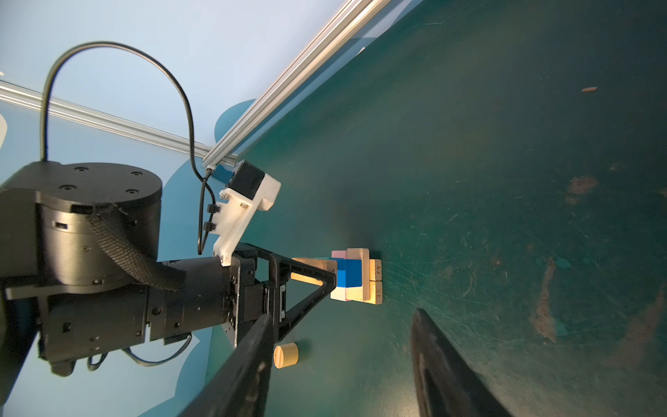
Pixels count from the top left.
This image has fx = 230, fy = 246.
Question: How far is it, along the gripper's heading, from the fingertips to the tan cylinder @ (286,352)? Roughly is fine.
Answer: Around 17 cm

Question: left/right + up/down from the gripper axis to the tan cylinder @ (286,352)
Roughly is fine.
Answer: 8 cm left, 30 cm down

